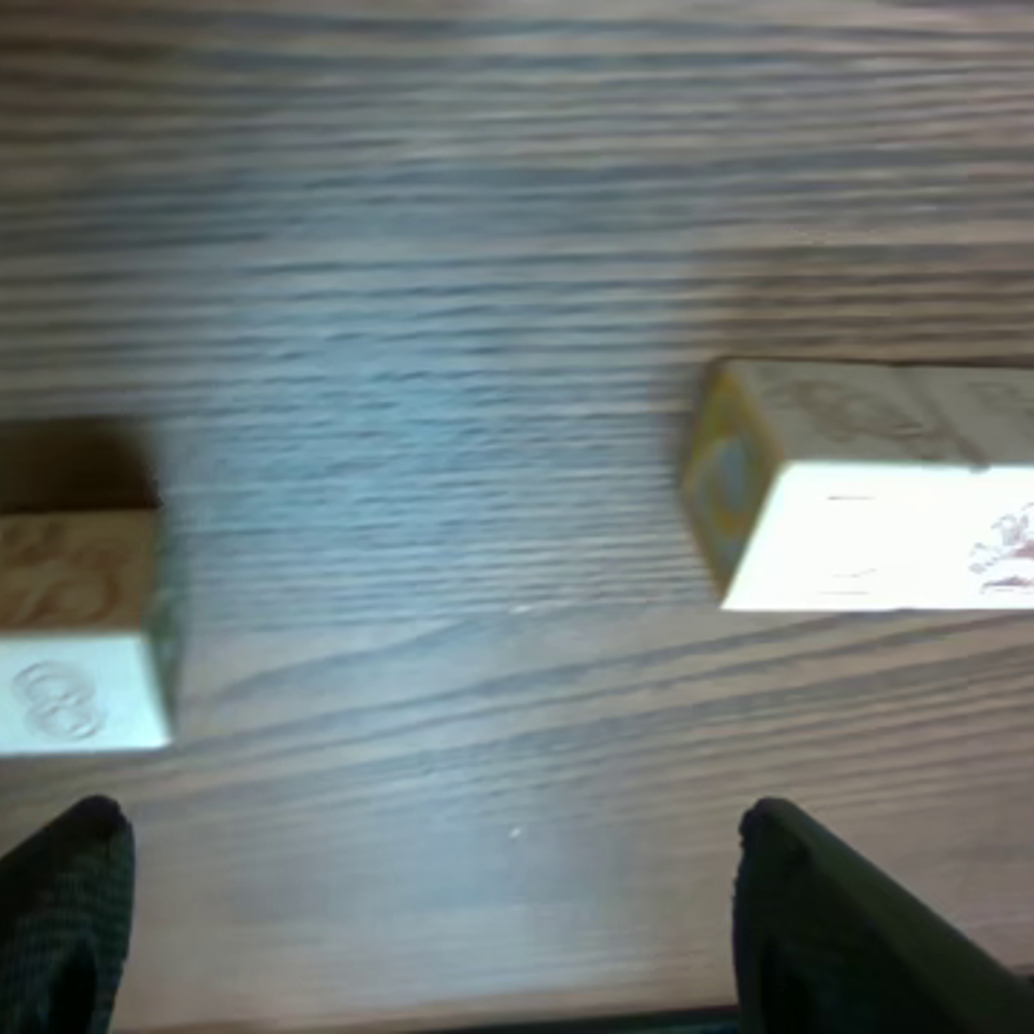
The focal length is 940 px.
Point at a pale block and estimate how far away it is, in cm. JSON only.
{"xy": [61, 650], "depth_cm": 14.4}
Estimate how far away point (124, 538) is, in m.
0.157
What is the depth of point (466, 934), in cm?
27.9
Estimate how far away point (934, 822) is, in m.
0.256
